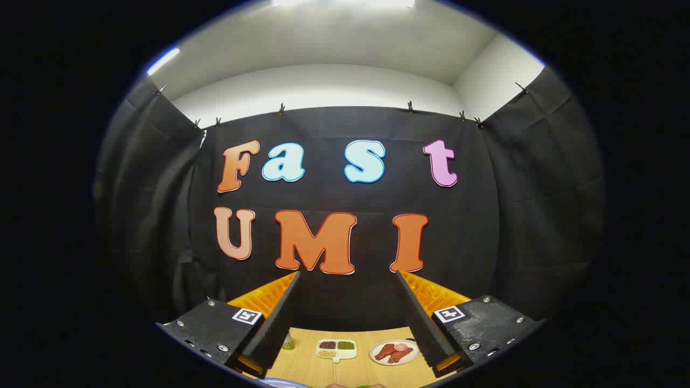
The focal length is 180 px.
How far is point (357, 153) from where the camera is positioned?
2.463 ft

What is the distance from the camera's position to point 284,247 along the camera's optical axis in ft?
2.381

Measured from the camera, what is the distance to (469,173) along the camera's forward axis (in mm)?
708

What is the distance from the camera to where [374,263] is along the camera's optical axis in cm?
69.3

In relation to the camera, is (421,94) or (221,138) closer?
(221,138)

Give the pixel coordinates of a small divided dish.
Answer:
(336,349)

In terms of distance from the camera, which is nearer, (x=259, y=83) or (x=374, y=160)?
(x=374, y=160)

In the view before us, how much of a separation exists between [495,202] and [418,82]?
4.186ft

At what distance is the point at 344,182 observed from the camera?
74.3cm

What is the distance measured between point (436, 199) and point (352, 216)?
0.377m

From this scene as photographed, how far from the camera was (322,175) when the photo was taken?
0.754 meters

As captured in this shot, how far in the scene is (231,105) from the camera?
106.3 cm

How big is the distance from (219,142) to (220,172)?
0.852 feet

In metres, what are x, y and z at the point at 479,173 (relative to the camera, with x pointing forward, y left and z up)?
(0.699, -0.643, 0.158)

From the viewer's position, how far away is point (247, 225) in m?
0.760

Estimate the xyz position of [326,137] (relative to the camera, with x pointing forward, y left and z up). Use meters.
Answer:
(0.779, 0.111, 0.345)

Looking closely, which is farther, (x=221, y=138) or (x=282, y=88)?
(x=282, y=88)

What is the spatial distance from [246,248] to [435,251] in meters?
0.897
